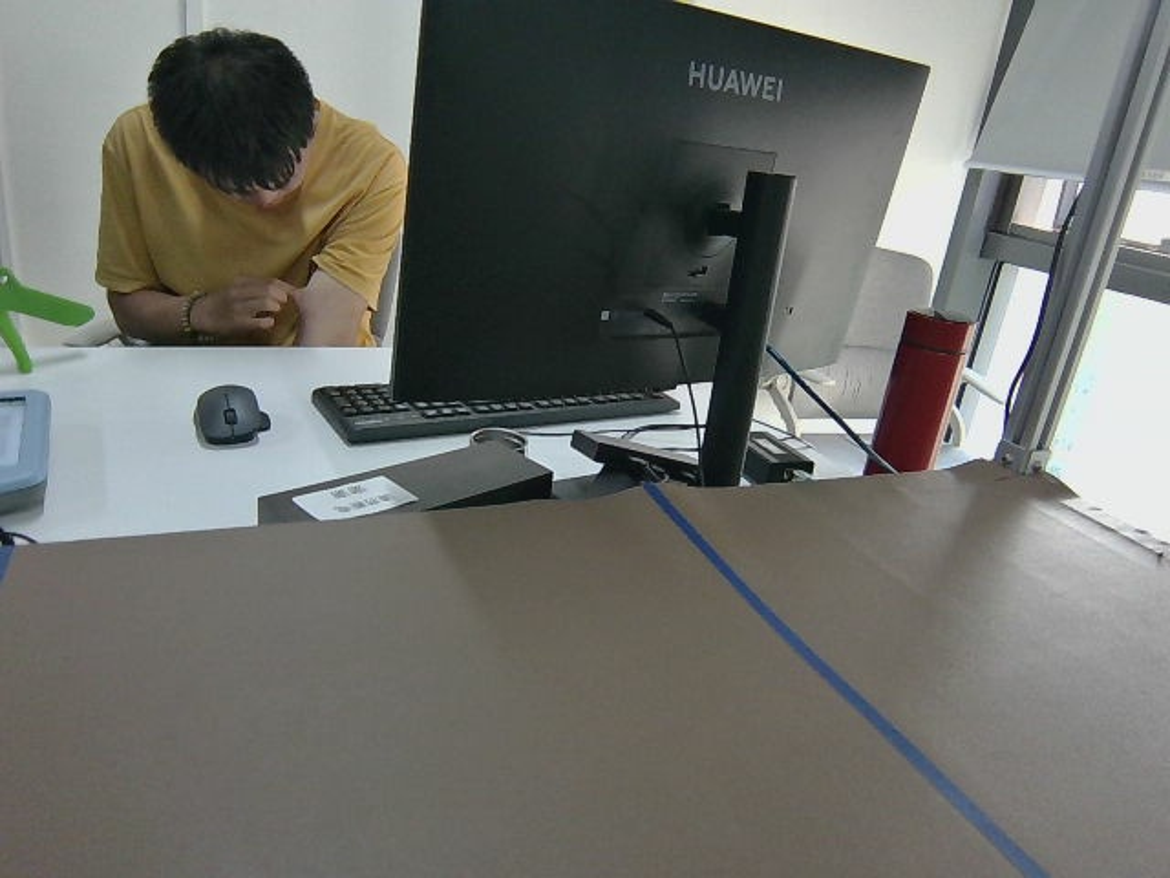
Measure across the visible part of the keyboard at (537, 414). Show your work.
True span ≈ 35.0 cm
Opposite edges: (322, 414), (659, 414)
Apparent span = 659 - 322 = 337 px
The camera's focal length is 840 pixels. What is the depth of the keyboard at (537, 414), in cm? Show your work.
Depth = focal length × true span / apparent span = 840 × 35.0 / 337 = 87.2 cm
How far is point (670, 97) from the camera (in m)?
0.640
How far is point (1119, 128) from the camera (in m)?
0.670
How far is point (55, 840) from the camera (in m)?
0.288
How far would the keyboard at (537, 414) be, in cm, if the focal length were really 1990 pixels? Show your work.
Depth = focal length × true span / apparent span = 1990 × 35.0 / 337 = 206.7 cm
